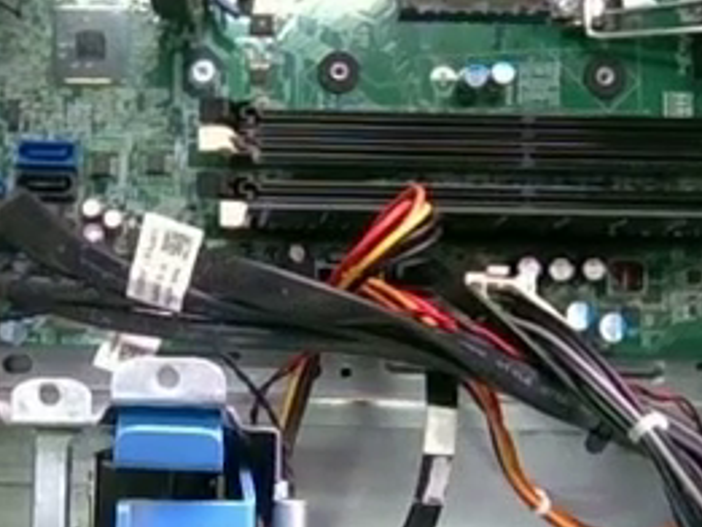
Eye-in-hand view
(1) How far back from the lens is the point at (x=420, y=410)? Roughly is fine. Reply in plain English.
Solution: In camera coordinates, the point at (x=420, y=410) has a depth of 32 centimeters.
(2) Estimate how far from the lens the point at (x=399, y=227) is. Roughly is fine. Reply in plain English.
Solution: The scene depth at the point at (x=399, y=227) is 25 centimeters.
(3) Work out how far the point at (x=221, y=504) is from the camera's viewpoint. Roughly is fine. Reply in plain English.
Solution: The camera is separated from the point at (x=221, y=504) by 16 centimeters.
